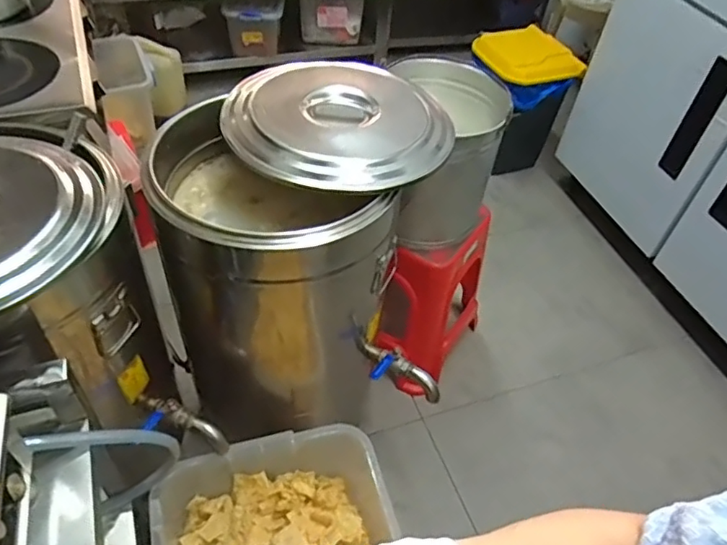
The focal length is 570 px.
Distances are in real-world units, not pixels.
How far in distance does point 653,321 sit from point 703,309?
162 mm

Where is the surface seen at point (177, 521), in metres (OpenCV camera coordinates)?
(-0.379, 0.506, 1.162)

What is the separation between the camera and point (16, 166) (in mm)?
875

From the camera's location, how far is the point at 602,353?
174.8 centimetres

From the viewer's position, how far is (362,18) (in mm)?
2481

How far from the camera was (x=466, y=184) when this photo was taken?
1266 millimetres

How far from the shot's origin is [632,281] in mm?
1946

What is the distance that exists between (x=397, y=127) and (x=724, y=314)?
4.117ft

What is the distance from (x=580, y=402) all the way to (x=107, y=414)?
1.216 metres

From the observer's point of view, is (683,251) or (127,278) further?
(683,251)

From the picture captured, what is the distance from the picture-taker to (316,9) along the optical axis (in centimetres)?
242.8

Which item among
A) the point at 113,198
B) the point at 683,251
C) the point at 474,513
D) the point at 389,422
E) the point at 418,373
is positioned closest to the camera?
the point at 113,198

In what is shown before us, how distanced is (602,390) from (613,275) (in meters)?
0.496

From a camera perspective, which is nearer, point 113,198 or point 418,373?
point 113,198

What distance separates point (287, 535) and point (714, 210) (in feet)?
4.503

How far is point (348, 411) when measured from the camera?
132.2 centimetres

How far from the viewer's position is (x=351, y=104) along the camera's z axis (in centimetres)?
103.0

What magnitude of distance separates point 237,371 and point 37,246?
1.506ft

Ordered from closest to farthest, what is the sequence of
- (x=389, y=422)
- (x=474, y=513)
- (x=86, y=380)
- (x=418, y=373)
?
1. (x=86, y=380)
2. (x=418, y=373)
3. (x=474, y=513)
4. (x=389, y=422)

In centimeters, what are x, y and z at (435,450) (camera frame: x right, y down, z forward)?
(18.8, 46.7, 150.1)

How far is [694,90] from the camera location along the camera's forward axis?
4.927 feet

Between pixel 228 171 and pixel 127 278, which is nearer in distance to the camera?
pixel 127 278

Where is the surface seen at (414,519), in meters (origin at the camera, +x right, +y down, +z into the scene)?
(0.123, 0.599, 1.386)
